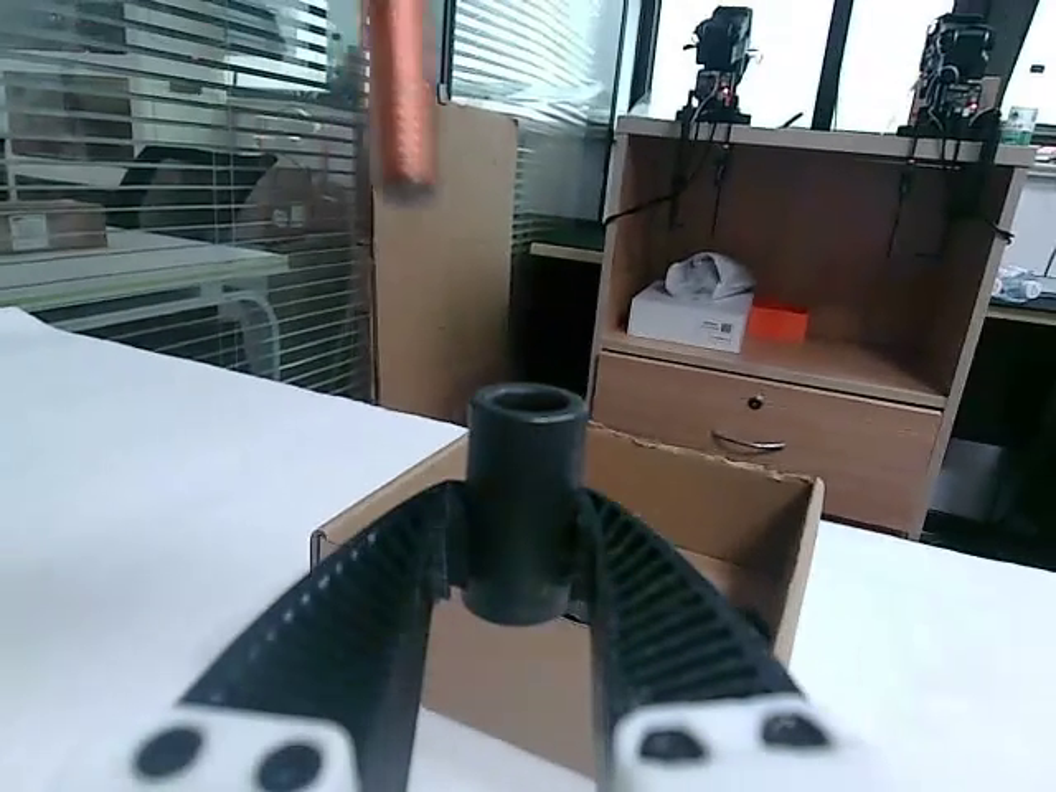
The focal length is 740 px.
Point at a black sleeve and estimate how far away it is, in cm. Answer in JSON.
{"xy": [525, 479], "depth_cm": 11.7}
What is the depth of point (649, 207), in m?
1.23
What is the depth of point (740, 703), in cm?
8.0
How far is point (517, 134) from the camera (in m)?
1.49
